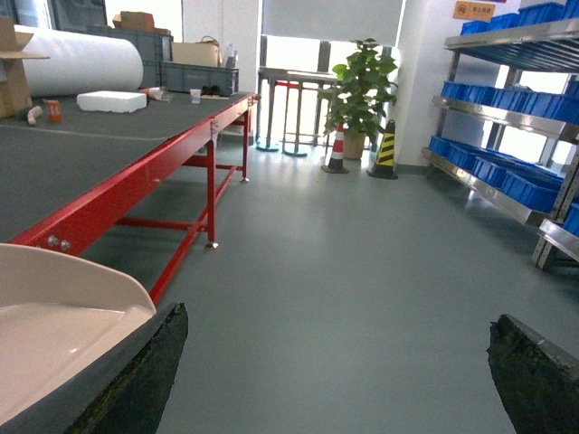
How far is point (19, 61) located from point (80, 192)? Answer in inches.
Answer:
42.1 in
distance from point (157, 371) to point (67, 321)? Answer in inches.
Answer:
9.5 in
Point (80, 192) closer than 74 in to the lens? (Y/N)
Answer:
Y
the depth at point (19, 61)? Answer in inches.
Answer:
58.1 in
Find out if point (67, 321) is farther than 18 in from the camera
(Y/N)
Answer:
N
Tell me how much more distant point (130, 107) is than point (520, 347). Answer in inches.
Answer:
68.3 in
At what distance from the camera does point (157, 371) appear? Answer in inches.
Answer:
3.3 in
